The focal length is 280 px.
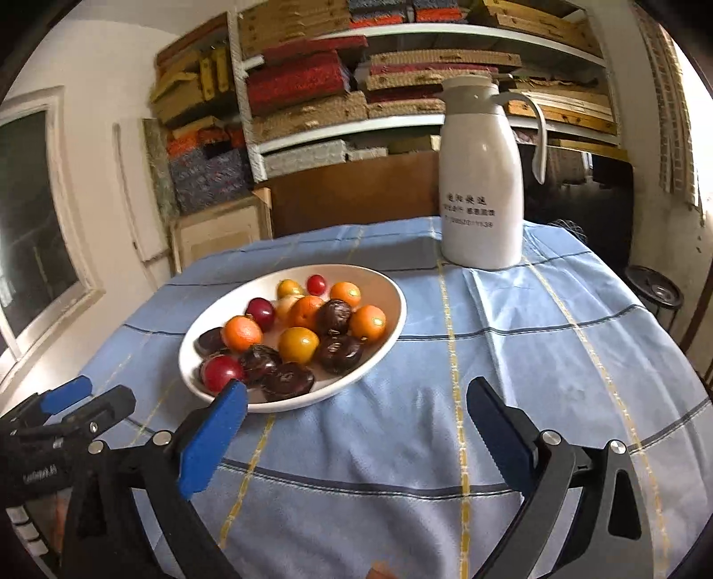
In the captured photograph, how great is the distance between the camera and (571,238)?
0.401 meters

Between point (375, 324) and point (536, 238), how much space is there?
0.405m

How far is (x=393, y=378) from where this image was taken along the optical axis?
0.240 m

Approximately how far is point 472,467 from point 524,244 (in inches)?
16.88

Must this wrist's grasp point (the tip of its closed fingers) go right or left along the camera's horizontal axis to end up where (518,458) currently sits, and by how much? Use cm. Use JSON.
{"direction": "right", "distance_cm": 4.7}

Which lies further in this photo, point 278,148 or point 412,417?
point 278,148

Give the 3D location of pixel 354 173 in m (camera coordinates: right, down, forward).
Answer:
(-0.021, -0.566, 1.099)

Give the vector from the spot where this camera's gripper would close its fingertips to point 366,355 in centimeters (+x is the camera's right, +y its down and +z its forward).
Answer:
(0.6, 1.0, 11.0)

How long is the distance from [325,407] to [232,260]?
50.9 cm

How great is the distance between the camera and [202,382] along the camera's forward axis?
0.734ft

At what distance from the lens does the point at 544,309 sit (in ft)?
0.915

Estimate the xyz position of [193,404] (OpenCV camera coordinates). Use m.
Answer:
(-0.175, 0.106, 0.238)

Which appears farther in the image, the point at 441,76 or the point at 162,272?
the point at 162,272

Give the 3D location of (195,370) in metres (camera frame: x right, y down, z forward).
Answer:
(-0.168, 0.069, 0.241)

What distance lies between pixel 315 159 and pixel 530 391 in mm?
1235

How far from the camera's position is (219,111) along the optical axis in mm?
1149

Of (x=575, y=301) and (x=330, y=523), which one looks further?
(x=575, y=301)

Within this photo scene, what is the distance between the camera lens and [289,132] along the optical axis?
1.019 m

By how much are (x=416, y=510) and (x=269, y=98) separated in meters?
1.312

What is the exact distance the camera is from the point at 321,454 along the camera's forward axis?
183mm

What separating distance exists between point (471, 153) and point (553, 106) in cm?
105.6

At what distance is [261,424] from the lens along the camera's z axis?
8.36 inches

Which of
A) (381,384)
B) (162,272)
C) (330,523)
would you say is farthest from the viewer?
(162,272)

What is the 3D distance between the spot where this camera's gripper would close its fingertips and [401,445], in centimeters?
9.0

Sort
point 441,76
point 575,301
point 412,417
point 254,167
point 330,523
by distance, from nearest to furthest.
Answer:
point 330,523
point 412,417
point 575,301
point 441,76
point 254,167

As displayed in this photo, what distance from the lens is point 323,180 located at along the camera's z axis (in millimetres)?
1129

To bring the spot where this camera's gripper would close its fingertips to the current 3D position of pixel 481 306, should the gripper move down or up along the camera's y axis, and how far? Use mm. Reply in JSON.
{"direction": "up", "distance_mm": 33}
